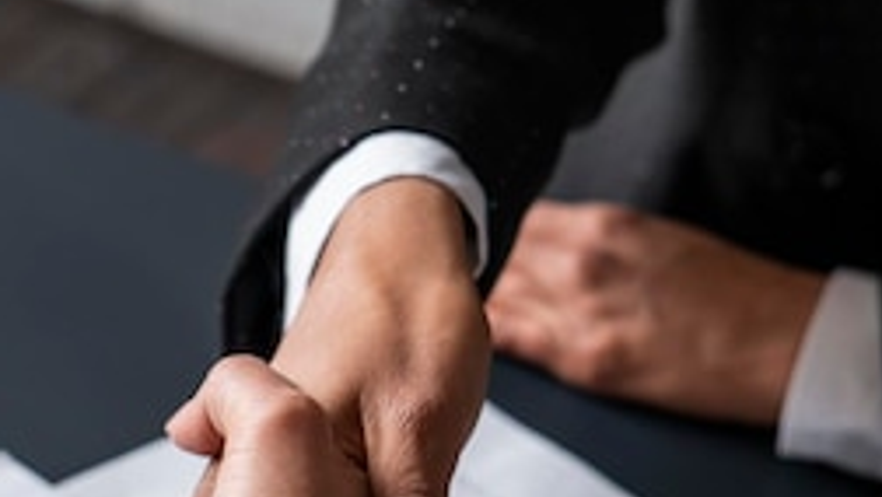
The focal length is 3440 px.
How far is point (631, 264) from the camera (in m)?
1.048
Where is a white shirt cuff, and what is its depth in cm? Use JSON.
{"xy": [841, 383], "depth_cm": 101.9}
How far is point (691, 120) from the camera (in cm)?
118.6
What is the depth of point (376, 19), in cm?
101.7
